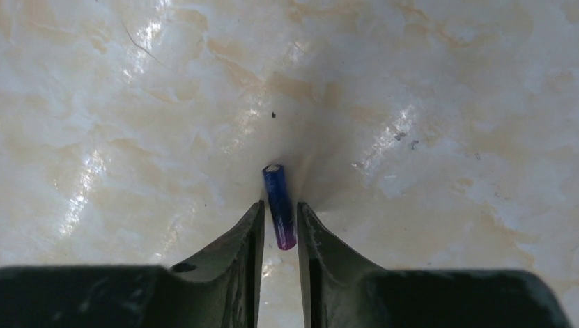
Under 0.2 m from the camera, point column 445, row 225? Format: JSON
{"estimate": true}
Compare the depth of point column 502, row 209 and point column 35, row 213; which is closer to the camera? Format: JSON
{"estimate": "point column 502, row 209"}
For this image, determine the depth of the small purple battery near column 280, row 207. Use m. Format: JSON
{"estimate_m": 0.144}
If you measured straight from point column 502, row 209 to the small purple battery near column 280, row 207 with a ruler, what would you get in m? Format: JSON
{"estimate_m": 0.104}
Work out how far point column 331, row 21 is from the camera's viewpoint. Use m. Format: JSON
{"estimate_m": 0.116}
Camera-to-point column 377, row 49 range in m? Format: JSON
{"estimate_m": 0.118}
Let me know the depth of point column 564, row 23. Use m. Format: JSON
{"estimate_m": 0.108}
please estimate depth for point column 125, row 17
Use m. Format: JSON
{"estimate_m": 0.124}
